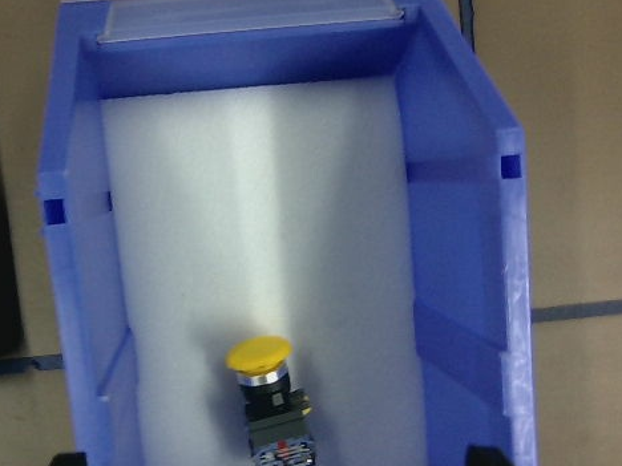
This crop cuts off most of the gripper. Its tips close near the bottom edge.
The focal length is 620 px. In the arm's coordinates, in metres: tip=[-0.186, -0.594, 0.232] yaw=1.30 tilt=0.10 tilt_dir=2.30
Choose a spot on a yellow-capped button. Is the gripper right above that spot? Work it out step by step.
Yellow-capped button: pixel (261, 355)
Going straight down, the gripper lands at: (230, 329)
Gap right in the image ≈ 0.016 m
Gap up in the image ≈ -0.011 m
Image right, in the arm's axes = (cos(yaw), sin(yaw)) = (cos(1.30), sin(1.30)) = (0.267, 0.964)
Image up, in the arm's axes = (-sin(yaw), cos(yaw)) = (-0.964, 0.267)
Move = gap right × image right + gap up × image up = 0.016 × (0.267, 0.964) + (-0.011) × (-0.964, 0.267) = (0.015, 0.012) m
Target = tip + move = (-0.186, -0.594) + (0.015, 0.012) = (-0.171, -0.582) m
Distance to move = √(0.015² + 0.012²) = 0.019 m
Lined up (within 0.02 m)? 0.019 < 0.02, so yes
